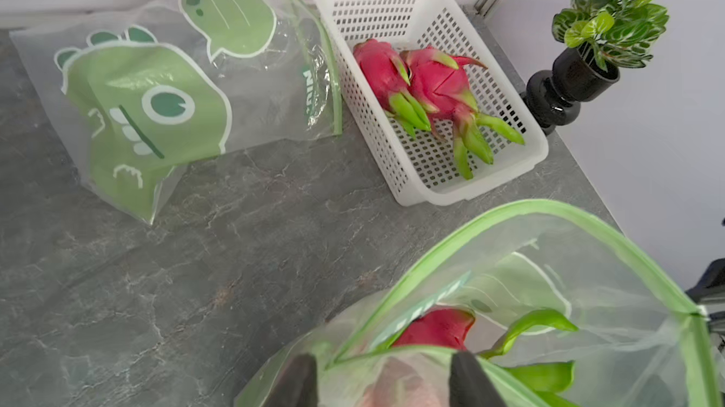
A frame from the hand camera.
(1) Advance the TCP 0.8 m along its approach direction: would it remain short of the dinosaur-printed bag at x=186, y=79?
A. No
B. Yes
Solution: A
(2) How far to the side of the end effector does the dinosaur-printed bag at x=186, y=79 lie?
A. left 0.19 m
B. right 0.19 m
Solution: A
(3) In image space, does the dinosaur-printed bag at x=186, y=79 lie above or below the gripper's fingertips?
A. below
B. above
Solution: B
